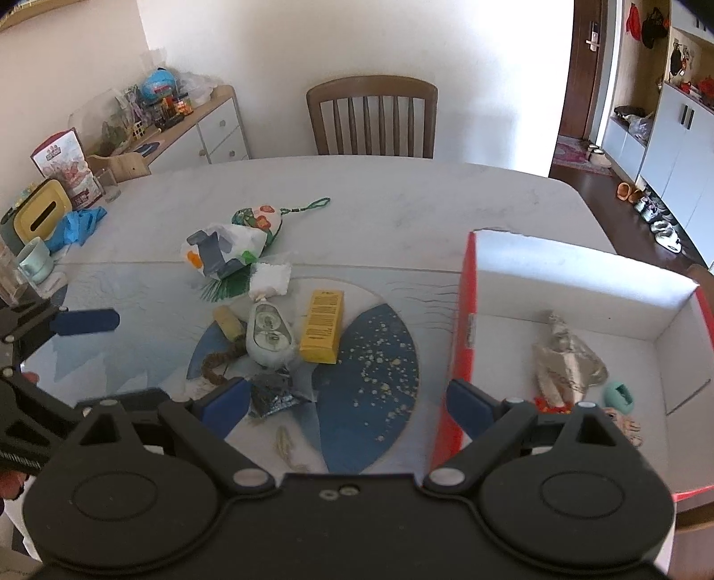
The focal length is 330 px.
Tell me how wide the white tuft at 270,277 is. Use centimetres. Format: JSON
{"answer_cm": 4.8}
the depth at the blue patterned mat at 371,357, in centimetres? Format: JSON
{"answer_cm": 32.6}
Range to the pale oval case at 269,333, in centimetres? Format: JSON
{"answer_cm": 32.7}
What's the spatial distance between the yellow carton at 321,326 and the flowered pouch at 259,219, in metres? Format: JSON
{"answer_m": 0.199}
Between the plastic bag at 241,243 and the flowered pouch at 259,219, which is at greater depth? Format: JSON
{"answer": "flowered pouch"}
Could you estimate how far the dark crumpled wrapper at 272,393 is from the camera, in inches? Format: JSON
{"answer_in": 10.8}
